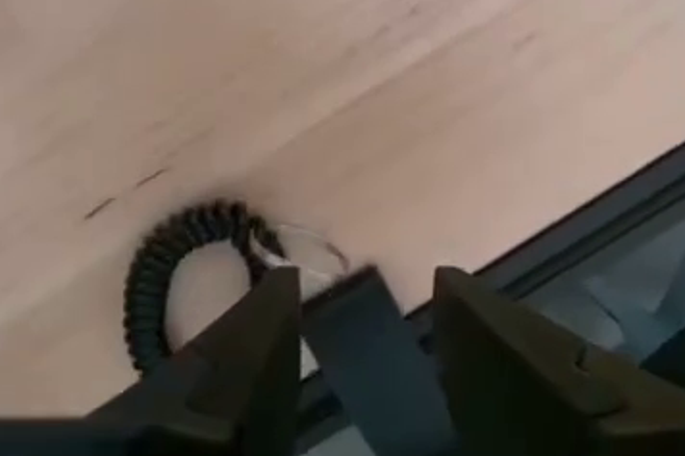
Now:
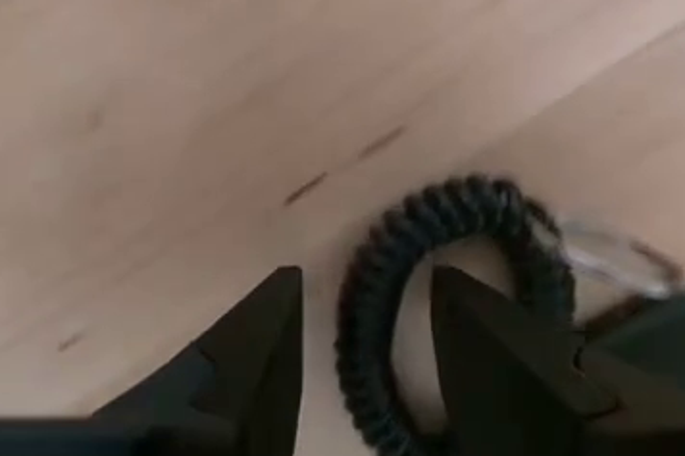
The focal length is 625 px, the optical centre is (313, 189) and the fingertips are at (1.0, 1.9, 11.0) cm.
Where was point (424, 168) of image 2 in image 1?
[183, 194]
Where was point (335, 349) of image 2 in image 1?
[124, 323]
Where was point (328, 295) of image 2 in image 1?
[116, 285]
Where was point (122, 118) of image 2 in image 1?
out of view
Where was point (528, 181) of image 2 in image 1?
[253, 204]
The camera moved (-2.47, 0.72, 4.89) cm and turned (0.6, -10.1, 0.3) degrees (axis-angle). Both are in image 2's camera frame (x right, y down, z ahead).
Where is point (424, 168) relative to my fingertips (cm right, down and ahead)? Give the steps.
Match in image 1: (183, 194)
Lens distortion: small
Without the rotation = (183, 194) rotated by (-0.6, 10.1, -0.3) degrees = (295, 201)
Disparity in x = 295 - 424 = -129 px
Pixels from centre = 295 - 313 = -18 px
Depth = (focal length × move right - pixels from centre × move ahead) / disparity = (625 × (-2.47) - (-18) × 4.89) / (-129) = (-1543.75 - (-88.02)) / (-129) = -1455.73 / (-129) = 11.3 cm
Right of the camera = (x - centre x) × depth / focal length = (424 - 313) × 11.3 / 625 = 2.0 cm
Down from the camera = (y - centre y) × depth / focal length = (168 - 189) × 11.3 / 625 = -0.4 cm
Offset = (right, down, depth) - fingertips = (2.0, -0.4, 11.3) - (1.0, 1.9, 11.0) = (1.0, -2.3, 0.3) cm
Is that point where the fingertips would close? no
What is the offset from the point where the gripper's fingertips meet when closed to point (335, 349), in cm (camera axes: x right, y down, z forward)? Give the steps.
Match in image 1: (124, 323)
Lens distortion: small
Without the rotation = (124, 323) rotated by (-0.6, 10.1, -0.3) degrees = (240, 326)
Disparity in x = 240 - 335 = -95 px
Pixels from centre = 240 - 313 = -73 px
Depth = (focal length × move right - pixels from centre × move ahead) / disparity = (625 × (-2.47) - (-73) × 4.89) / (-95) = (-1543.75 - (-356.97)) / (-95) = -1186.78 / (-95) = 12.5 cm
Right of the camera = (x - centre x) × depth / focal length = (335 - 313) × 12.5 / 625 = 0.4 cm
Down from the camera = (y - centre y) × depth / focal length = (349 - 189) × 12.5 / 625 = 3.2 cm
Offset = (right, down, depth) - fingertips = (0.4, 3.2, 12.5) - (1.0, 1.9, 11.0) = (-0.6, 1.3, 1.5) cm
Is that point where the fingertips would close? maybe
